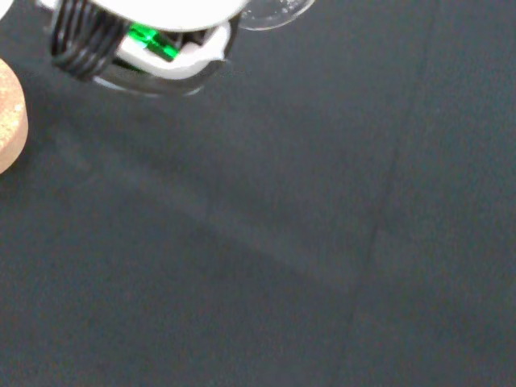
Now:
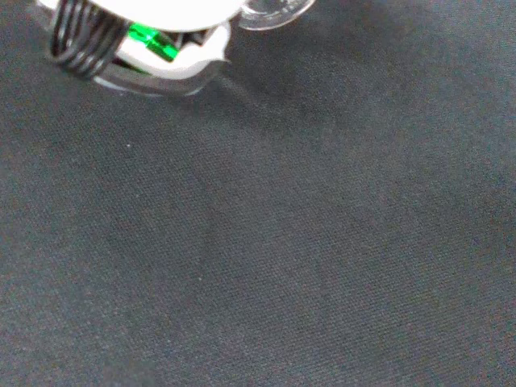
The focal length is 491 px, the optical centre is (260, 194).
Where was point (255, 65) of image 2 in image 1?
[232, 134]
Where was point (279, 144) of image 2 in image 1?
[240, 169]
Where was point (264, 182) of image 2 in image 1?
[233, 184]
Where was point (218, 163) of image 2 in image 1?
[215, 175]
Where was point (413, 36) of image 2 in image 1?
[298, 127]
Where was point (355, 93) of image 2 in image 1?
[272, 150]
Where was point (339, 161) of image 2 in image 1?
[263, 178]
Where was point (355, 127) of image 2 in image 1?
[271, 165]
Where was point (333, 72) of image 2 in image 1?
[264, 140]
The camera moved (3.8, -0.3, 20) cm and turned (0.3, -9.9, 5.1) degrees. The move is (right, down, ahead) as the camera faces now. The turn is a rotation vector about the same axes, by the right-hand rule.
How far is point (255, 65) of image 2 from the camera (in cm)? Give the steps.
Match in image 1: (232, 134)
Lens distortion: small
With the camera's turn undone = (232, 134) rotated by (-0.3, 9.9, -5.1) degrees = (312, 135)
Disparity in y = 135 - 65 = 70 px
Pixels from centre = 135 - 194 = -59 px
Depth = (focal length * move down - pixels from centre * move ahead) / disparity = (491 * (-0.3) - (-59) * 20) / 70 = (-147.3 - (-1180)) / 70 = 1032.7 / 70 = 14.8 cm
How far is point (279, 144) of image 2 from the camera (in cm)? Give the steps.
Match in image 1: (240, 169)
Lens distortion: small
With the camera's turn undone = (240, 169) rotated by (-0.3, 9.9, -5.1) degrees = (323, 169)
Disparity in x = 323 - 279 = 44 px
Pixels from centre = 323 - 260 = 63 px
Depth = (focal length * move right - pixels from centre * move ahead) / disparity = (491 * 3.8 - 63 * 20) / 44 = (1865.8 - 1260) / 44 = 605.8 / 44 = 13.8 cm
